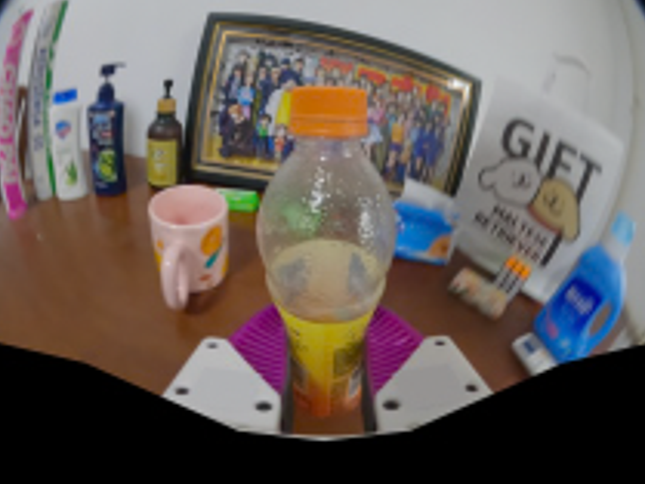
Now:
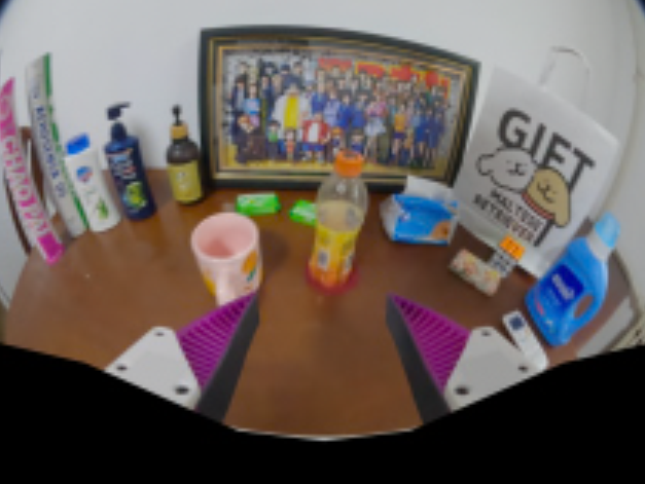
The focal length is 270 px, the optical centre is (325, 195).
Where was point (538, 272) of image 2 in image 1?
[545, 296]
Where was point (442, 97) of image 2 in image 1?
[443, 113]
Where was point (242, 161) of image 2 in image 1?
[226, 155]
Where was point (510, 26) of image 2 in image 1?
[512, 52]
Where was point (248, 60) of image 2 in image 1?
[249, 50]
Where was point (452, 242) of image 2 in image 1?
[450, 263]
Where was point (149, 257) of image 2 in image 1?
[105, 231]
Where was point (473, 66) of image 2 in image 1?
[475, 84]
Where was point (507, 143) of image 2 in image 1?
[511, 154]
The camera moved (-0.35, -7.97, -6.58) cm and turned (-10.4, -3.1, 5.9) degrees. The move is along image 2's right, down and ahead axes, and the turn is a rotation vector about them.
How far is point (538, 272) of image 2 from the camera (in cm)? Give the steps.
In image 1: (545, 296)
Lens distortion: too large to triangulate
Depth: about 41.8 cm
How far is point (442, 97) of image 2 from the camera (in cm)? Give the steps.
In image 1: (443, 113)
Lens distortion: too large to triangulate
Depth: about 55.5 cm
